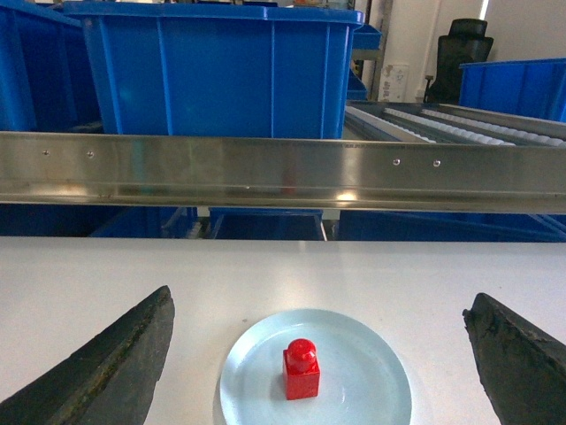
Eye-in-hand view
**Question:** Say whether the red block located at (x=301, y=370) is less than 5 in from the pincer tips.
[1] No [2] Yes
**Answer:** [1]

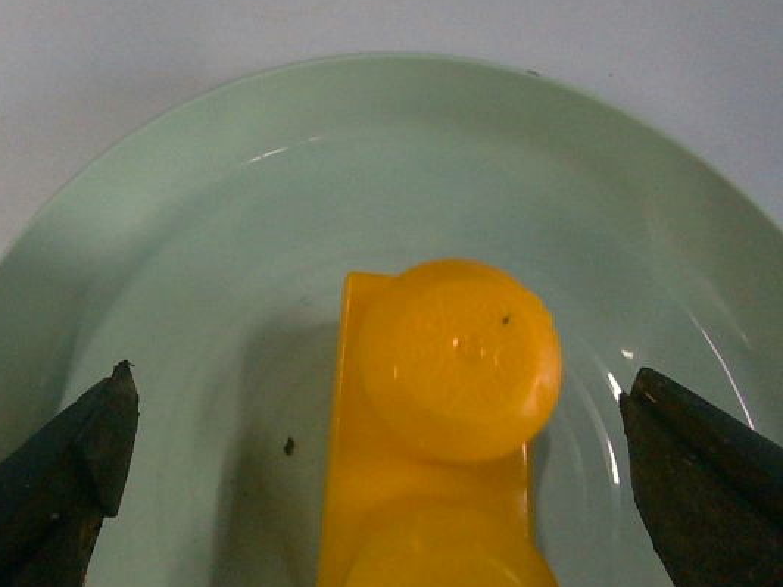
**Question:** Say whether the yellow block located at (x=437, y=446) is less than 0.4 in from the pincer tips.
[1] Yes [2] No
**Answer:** [2]

